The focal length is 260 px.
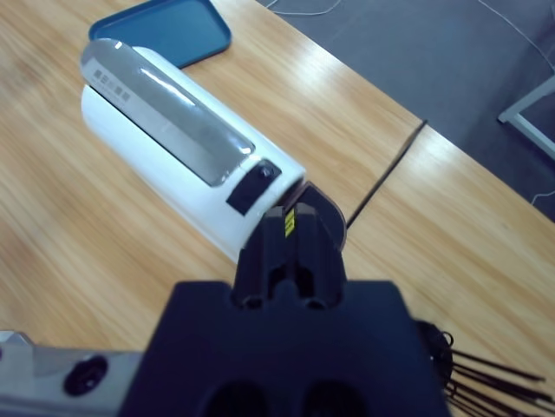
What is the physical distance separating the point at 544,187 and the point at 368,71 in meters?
1.131

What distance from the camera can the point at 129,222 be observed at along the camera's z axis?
1.322 feet

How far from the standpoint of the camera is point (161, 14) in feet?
1.649

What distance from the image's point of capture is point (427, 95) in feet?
4.666

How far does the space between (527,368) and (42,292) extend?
760 millimetres

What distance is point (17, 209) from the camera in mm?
392

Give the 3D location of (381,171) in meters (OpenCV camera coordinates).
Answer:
(0.174, -0.088, 0.460)

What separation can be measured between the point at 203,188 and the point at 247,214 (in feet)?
0.138

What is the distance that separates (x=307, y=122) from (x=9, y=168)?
0.506 m

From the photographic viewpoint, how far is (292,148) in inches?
18.00

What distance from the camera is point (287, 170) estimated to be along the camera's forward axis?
0.688 ft

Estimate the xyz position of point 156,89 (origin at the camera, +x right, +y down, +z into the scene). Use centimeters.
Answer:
(-10.6, -10.9, 21.1)

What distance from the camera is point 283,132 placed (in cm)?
46.3

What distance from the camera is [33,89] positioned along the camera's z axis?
0.443 meters

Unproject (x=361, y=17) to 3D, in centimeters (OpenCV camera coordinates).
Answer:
(45.5, -121.0, 152.0)

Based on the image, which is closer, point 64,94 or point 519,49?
point 64,94

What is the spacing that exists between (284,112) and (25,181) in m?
0.443

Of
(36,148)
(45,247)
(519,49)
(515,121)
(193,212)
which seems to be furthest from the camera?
(519,49)

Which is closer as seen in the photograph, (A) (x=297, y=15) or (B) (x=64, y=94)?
(B) (x=64, y=94)

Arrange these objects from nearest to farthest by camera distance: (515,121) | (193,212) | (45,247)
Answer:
(193,212)
(45,247)
(515,121)

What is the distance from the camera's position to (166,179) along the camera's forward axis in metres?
0.218

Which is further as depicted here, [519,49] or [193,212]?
[519,49]

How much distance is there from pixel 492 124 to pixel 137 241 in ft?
5.938
